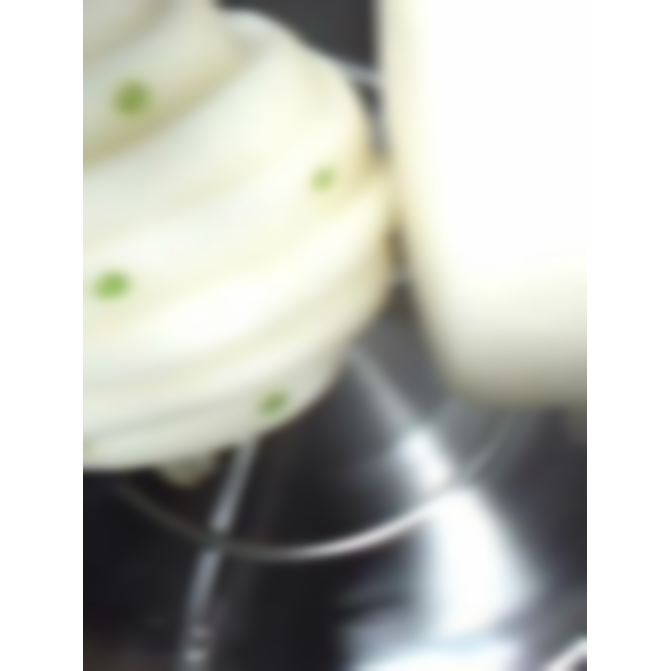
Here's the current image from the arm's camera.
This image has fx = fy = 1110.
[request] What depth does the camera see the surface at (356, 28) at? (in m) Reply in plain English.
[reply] It's 0.144 m away.
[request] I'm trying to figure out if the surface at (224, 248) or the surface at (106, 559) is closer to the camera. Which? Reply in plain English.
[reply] Looks like the surface at (224, 248).
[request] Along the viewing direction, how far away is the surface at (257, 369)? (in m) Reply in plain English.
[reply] 0.100 m.
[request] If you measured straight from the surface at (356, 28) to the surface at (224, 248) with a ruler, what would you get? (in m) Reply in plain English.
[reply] About 0.060 m apart.
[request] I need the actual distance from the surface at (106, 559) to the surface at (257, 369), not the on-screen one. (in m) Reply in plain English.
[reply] Roughly 0.058 m in a straight line.
